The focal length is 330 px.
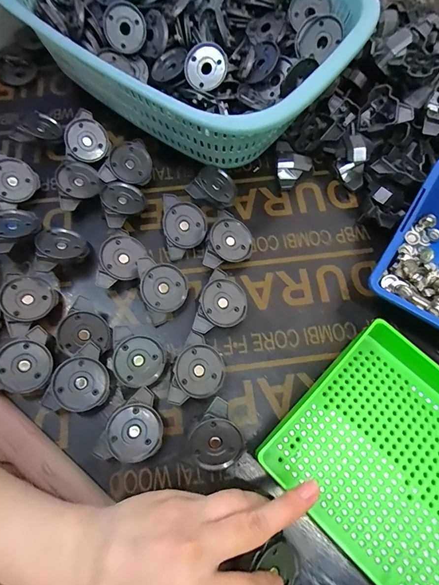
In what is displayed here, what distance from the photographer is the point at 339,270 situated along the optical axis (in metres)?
0.331

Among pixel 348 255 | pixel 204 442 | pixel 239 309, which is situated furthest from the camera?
pixel 348 255

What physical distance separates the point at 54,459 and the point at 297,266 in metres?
0.272

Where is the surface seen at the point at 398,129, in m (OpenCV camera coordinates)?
(0.179, -0.162, 0.347)

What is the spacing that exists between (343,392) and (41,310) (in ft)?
0.885

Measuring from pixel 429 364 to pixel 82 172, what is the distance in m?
0.374

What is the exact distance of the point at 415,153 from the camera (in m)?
0.356

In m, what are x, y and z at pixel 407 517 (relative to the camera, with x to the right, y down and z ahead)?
(0.138, 0.166, 0.244)

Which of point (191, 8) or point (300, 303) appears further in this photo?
point (191, 8)

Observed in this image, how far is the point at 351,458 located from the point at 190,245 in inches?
8.95

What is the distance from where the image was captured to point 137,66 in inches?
14.90

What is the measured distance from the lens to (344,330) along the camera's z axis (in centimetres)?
30.9

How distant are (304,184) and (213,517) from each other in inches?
12.34

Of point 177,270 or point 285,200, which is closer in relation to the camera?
point 177,270

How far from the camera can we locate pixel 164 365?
0.284 m

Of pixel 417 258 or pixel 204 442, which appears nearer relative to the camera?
pixel 204 442

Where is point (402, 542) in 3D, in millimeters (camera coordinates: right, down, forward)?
(131, 180, 239)

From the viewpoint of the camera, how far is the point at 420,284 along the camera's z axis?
309mm

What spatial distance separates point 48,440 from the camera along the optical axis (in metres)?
0.266

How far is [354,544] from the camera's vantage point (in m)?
0.238

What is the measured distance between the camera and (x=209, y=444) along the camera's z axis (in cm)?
25.3

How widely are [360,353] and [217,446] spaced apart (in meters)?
0.143

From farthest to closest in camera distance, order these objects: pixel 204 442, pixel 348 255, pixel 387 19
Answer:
1. pixel 387 19
2. pixel 348 255
3. pixel 204 442
